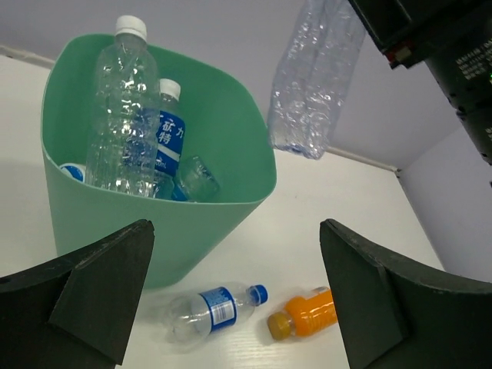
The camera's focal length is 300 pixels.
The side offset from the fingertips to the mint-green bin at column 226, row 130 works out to 22 mm left.
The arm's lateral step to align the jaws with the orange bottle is 97 mm right.
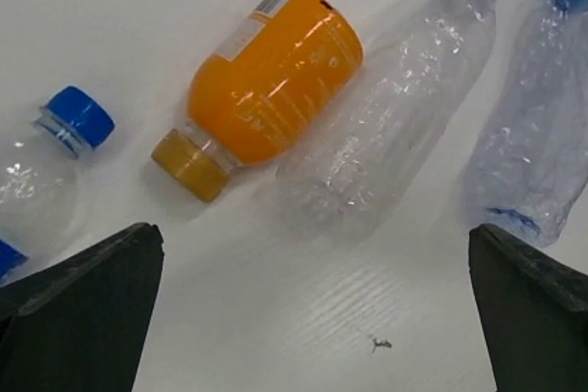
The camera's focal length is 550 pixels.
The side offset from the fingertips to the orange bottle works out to 28 mm left.
